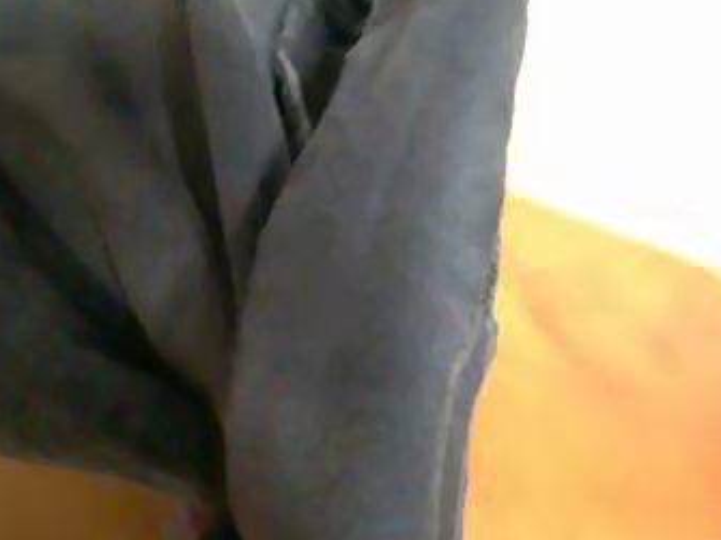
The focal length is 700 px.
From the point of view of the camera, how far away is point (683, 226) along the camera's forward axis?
507 millimetres

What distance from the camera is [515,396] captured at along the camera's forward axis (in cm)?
39.6

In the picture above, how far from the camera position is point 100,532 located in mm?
251

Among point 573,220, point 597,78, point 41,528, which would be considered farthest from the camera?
point 573,220

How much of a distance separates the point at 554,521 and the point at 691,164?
0.245 meters

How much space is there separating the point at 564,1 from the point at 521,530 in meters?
0.267

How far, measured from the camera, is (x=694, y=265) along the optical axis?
1.803 ft

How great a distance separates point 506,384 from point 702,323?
227mm

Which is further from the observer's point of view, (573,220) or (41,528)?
(573,220)

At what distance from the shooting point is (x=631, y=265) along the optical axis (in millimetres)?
520

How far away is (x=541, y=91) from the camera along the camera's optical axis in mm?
398

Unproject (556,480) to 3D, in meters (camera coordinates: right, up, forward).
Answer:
(0.108, -0.117, 0.380)

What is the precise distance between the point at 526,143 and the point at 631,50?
82mm

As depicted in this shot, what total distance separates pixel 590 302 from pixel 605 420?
0.282 ft

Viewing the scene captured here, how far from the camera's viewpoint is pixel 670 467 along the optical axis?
43.5 centimetres

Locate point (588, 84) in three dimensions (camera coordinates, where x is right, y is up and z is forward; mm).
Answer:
(127, 103, 395)

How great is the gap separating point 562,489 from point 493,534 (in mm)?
60

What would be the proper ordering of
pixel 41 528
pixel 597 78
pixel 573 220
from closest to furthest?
pixel 41 528 → pixel 597 78 → pixel 573 220

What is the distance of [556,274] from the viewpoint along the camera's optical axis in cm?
46.7

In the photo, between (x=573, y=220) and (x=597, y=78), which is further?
(x=573, y=220)

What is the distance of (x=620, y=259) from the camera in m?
0.515

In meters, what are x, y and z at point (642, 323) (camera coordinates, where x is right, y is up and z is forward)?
(0.200, -0.038, 0.491)
